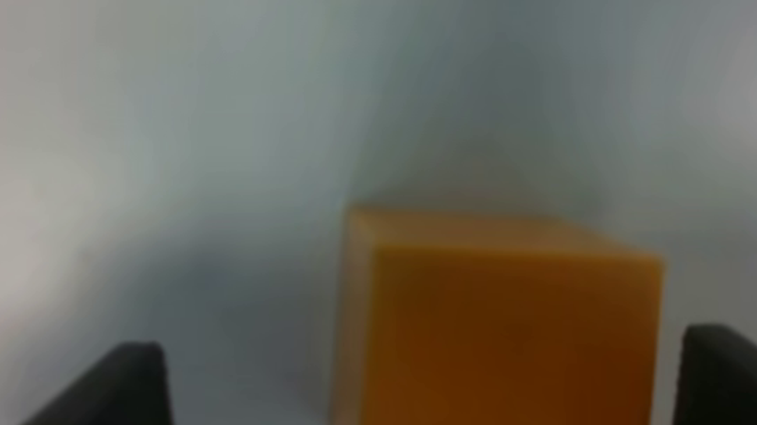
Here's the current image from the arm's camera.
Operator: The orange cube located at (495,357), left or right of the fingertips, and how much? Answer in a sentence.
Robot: Compared with the fingertips, the orange cube located at (495,357) sits off to the side by 1.2 cm right.
